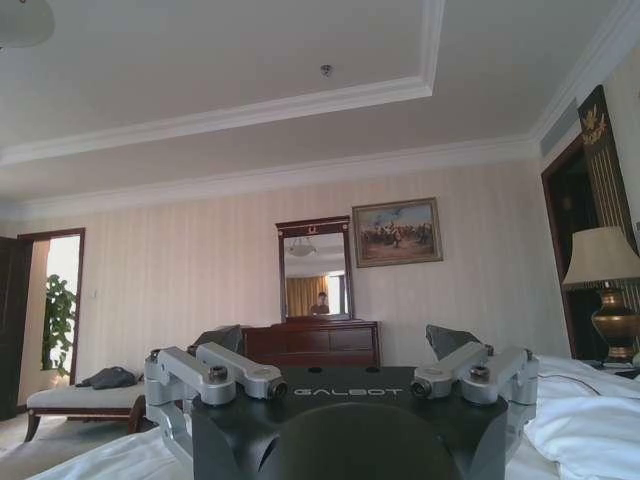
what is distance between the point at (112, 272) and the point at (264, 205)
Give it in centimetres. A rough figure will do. 184 centimetres
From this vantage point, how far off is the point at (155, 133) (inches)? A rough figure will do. 128 inches
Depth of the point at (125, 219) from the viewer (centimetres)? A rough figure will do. 432 centimetres
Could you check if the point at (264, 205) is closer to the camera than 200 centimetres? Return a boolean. false
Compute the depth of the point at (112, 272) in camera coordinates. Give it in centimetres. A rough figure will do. 423 centimetres
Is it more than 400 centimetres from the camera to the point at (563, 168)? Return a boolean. false
